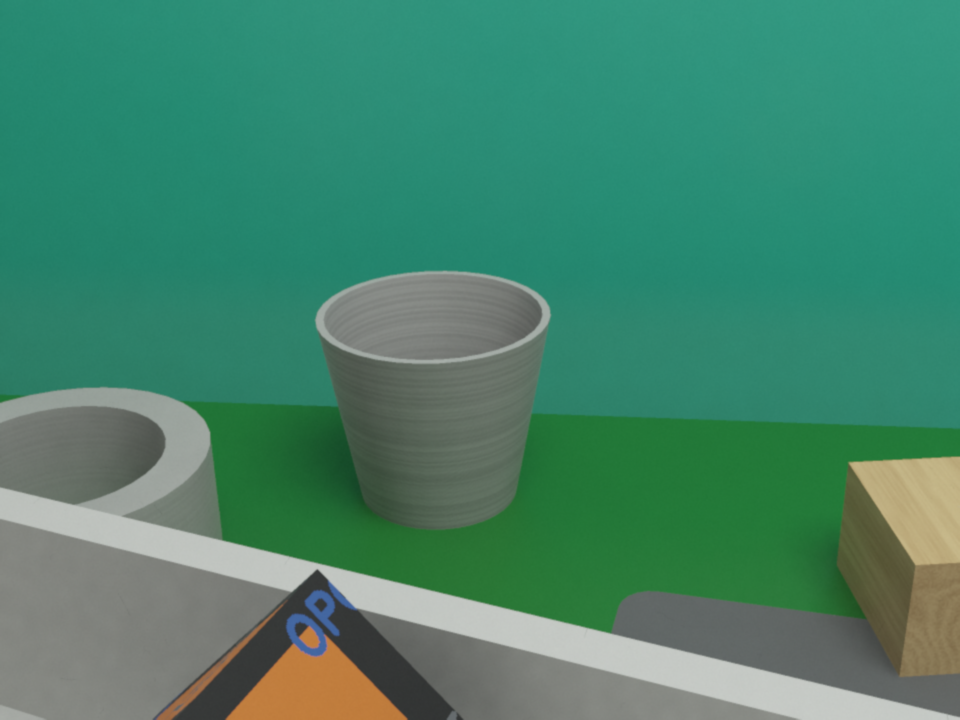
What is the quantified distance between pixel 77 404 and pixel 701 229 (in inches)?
12.37

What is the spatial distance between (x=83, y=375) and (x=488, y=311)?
29.5 cm

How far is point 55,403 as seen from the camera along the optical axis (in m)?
0.503

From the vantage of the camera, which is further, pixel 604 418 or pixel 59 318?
pixel 59 318

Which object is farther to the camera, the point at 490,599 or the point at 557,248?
the point at 557,248

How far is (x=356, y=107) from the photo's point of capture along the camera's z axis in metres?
0.646

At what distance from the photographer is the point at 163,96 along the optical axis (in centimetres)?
65.4

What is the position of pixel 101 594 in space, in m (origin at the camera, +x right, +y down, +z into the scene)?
(-0.107, 0.066, 0.372)

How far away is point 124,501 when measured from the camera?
43.6 cm

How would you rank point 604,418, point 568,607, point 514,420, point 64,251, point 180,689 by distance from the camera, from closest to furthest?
point 180,689
point 568,607
point 514,420
point 604,418
point 64,251

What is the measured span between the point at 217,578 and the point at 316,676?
8.1 centimetres

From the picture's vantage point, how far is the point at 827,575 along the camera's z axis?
474mm

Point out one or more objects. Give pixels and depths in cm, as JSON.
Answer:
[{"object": "cup", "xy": [435, 411], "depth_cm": 47.4}]

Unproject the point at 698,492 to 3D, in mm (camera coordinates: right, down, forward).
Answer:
(88, 53, 528)

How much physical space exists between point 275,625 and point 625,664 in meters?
0.086

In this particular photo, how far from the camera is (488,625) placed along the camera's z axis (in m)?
0.326

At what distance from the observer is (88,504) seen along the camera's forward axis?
43.5 centimetres

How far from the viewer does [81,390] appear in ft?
1.683
